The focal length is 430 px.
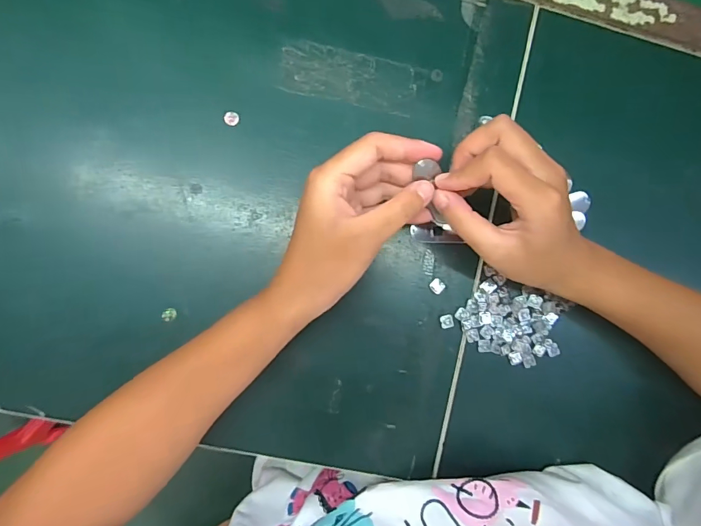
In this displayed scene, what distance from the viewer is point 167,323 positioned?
1.081 feet

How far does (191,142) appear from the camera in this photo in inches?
13.04

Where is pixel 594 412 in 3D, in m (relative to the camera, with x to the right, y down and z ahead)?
(0.208, 0.127, 0.349)

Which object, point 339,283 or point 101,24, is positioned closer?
point 339,283

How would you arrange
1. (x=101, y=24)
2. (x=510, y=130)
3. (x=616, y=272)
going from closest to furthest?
1. (x=510, y=130)
2. (x=616, y=272)
3. (x=101, y=24)

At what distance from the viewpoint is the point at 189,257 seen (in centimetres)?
33.1

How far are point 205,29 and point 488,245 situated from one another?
26.7 centimetres

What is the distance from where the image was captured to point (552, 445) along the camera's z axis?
355 millimetres

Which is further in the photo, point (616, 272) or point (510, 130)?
point (616, 272)

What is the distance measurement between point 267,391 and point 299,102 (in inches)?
8.68

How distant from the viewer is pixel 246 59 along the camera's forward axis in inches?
13.10

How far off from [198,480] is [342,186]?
87.3cm

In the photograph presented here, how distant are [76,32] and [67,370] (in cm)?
24.9

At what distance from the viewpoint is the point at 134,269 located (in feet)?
1.09

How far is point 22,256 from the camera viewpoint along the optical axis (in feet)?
1.09

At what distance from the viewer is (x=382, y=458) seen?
1.098ft

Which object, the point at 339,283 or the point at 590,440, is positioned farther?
the point at 590,440

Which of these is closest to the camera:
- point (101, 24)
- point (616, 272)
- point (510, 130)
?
point (510, 130)

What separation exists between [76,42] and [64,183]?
105 millimetres

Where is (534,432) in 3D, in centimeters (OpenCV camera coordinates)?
(15.9, 14.6, 35.8)

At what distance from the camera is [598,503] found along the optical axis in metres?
0.29

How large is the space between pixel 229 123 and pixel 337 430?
0.25 metres

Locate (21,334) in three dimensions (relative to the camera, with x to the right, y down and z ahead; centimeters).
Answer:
(-24.0, 5.2, 33.1)
